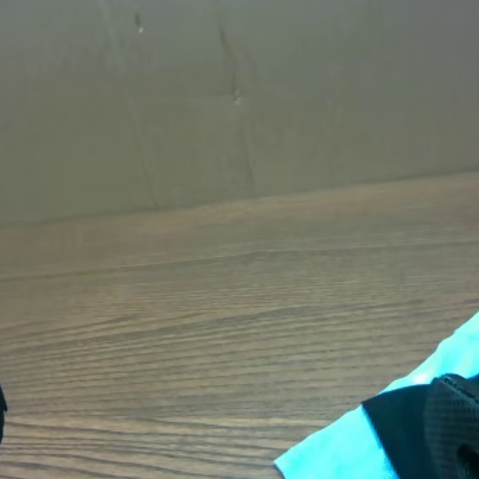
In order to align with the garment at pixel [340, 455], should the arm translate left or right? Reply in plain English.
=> Should be right.
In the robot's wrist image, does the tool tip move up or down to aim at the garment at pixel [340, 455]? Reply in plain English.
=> Down, toward the garment at pixel [340, 455].
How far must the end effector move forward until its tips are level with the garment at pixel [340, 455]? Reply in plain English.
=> Close to 4.6 in.
